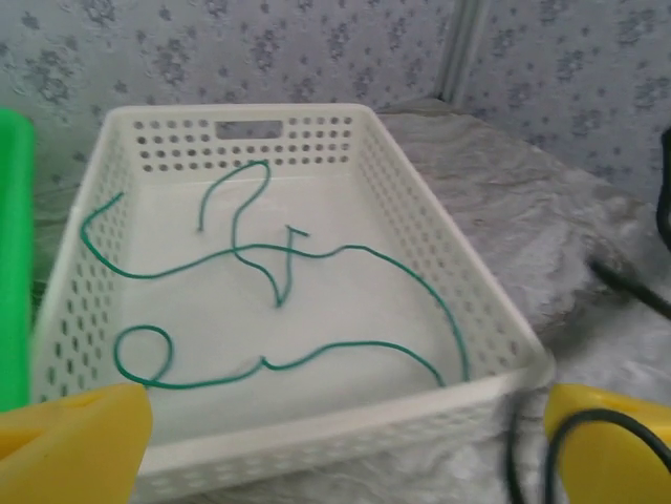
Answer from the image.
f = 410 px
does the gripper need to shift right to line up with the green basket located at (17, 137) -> no
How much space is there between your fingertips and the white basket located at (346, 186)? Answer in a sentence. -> Right now, the white basket located at (346, 186) is 38.3 centimeters from the gripper tips.
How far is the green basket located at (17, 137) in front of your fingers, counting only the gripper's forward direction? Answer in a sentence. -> Moving straight along its axis, the tool tip reaches the level of the green basket located at (17, 137) after 23.3 centimeters.
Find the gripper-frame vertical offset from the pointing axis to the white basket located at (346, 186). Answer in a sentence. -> For the arm to point straight at the white basket located at (346, 186), its up/down shift in gripper coordinates is 6.0 centimeters down.
